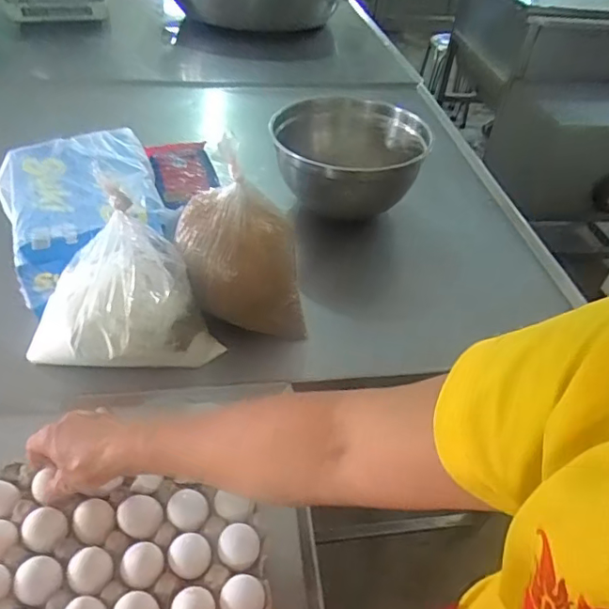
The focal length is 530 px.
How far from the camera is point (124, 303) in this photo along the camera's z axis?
68.8 centimetres

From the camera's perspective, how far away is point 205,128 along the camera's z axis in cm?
150.4

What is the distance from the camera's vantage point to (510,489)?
268mm

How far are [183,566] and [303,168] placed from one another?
2.128ft

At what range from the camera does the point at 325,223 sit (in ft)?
3.283

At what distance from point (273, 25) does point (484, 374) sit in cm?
190.3

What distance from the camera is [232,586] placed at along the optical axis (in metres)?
0.506

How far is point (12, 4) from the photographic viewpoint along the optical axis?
1.671m

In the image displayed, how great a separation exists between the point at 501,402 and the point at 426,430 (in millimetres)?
58

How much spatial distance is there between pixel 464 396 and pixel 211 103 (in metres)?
1.380

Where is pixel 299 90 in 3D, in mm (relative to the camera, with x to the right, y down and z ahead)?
(-16, -662, 1629)

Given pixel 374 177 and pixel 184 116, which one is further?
pixel 184 116

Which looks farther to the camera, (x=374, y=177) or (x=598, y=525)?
(x=374, y=177)

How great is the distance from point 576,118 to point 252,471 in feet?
7.141

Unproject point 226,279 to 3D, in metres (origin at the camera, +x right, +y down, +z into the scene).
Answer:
(-0.111, -0.035, 0.745)

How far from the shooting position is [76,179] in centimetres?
90.1

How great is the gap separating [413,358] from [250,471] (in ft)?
1.905

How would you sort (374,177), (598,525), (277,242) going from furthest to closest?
1. (374,177)
2. (277,242)
3. (598,525)

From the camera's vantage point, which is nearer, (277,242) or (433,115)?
(277,242)

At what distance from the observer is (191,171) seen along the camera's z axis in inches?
42.78

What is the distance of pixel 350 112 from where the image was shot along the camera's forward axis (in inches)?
45.52

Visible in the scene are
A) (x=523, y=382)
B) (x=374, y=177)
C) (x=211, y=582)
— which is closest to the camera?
(x=523, y=382)

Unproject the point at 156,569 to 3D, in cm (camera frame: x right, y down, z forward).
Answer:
(-14.6, 26.2, 52.0)
